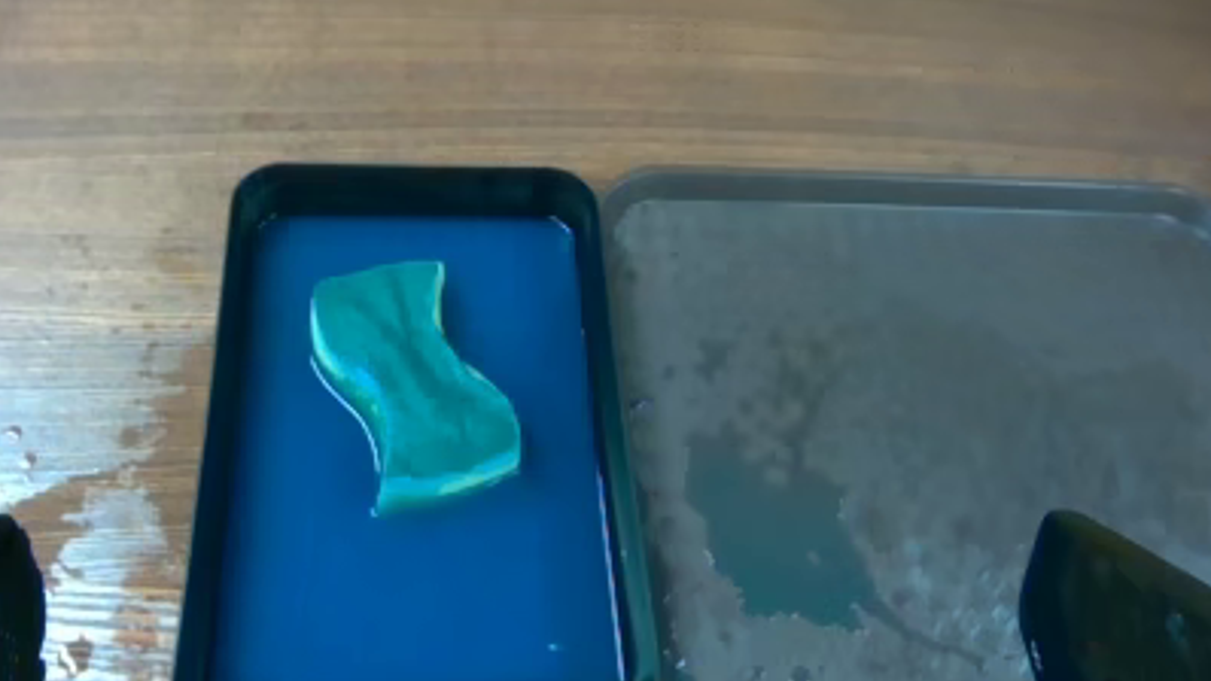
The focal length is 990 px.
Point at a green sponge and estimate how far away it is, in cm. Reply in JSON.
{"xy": [433, 411], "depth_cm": 45.0}
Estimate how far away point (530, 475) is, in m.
0.465
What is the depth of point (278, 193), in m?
0.516
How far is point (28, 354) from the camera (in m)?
0.476
